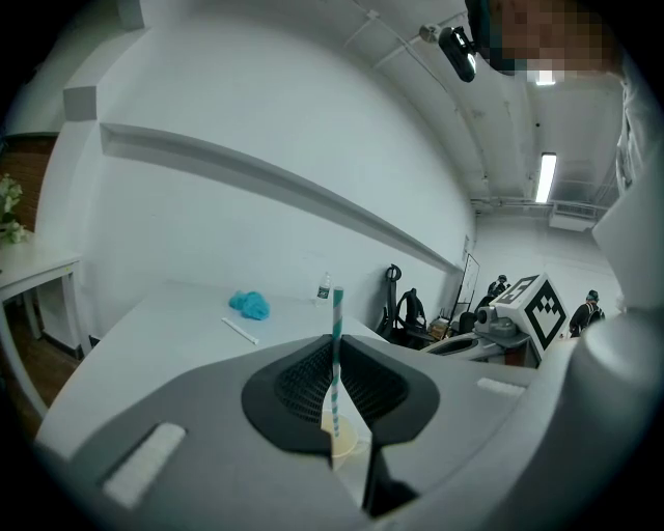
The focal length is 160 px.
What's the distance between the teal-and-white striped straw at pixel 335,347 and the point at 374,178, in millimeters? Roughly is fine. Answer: 1307 millimeters
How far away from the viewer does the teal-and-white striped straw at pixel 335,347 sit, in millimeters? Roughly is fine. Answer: 103 millimeters
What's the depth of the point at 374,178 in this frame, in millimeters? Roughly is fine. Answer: 1137 millimeters
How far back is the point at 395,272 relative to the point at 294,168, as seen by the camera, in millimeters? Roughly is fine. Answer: 676 millimeters
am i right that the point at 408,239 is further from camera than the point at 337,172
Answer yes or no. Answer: Yes
